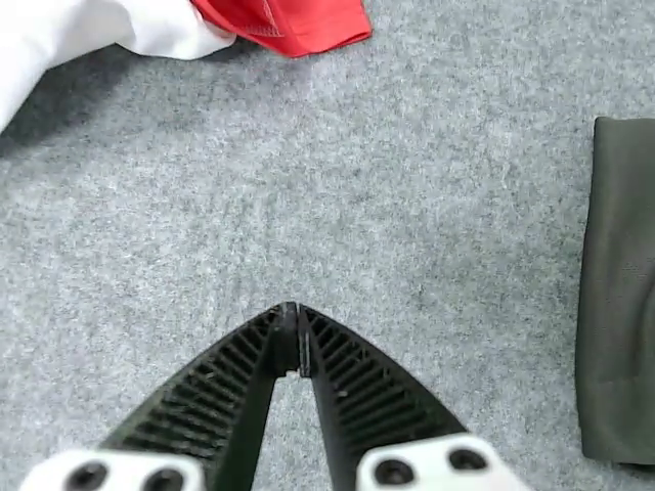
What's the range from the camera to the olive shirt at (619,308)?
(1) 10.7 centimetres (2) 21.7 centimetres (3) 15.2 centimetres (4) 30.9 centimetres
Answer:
2
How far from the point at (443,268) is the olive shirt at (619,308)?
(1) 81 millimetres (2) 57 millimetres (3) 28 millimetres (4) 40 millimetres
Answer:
1
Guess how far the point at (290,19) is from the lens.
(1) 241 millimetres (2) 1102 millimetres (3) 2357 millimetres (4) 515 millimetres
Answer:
1
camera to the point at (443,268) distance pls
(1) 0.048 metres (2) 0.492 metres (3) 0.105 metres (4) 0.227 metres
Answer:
4
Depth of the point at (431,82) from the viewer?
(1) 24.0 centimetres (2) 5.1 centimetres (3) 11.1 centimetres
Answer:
1
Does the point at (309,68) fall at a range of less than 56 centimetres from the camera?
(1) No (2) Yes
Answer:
2
